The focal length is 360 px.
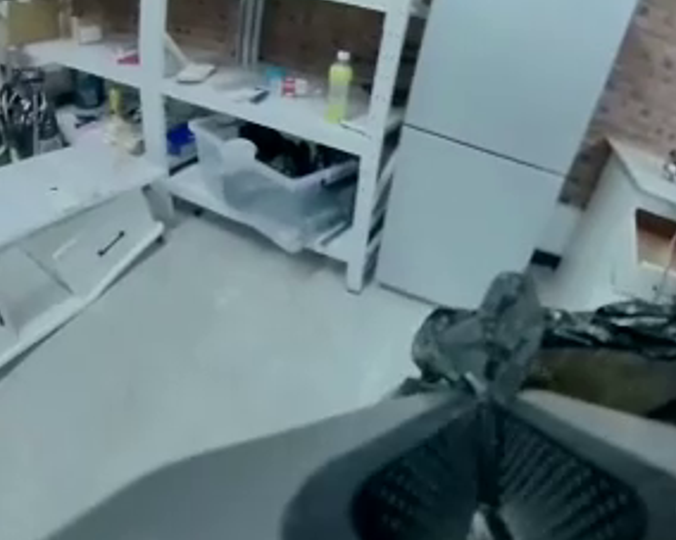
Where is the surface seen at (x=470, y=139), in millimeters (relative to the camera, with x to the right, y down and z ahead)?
(373, -389, 966)

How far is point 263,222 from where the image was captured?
4.628 feet

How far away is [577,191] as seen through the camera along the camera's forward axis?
4.695 feet

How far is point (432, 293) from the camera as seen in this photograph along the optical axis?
4.520 feet

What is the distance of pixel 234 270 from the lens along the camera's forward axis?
1.544 m

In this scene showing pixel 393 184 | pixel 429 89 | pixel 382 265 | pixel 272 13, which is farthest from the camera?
pixel 272 13

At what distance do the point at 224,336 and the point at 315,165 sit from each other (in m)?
0.674

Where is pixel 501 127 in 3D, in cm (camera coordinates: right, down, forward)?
(44.8, -41.2, 90.0)

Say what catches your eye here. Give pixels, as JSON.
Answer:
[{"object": "bag", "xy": [667, 348]}]

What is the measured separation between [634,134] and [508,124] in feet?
2.901

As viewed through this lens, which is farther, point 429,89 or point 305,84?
point 305,84

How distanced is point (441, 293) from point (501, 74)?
32.87 inches

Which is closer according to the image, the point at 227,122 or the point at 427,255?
the point at 427,255

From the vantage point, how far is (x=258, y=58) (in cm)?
177.4

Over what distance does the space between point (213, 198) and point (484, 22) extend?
4.068 feet

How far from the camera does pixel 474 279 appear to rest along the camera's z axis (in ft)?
4.105

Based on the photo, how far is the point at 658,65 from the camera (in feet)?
3.086

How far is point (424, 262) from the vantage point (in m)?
1.304
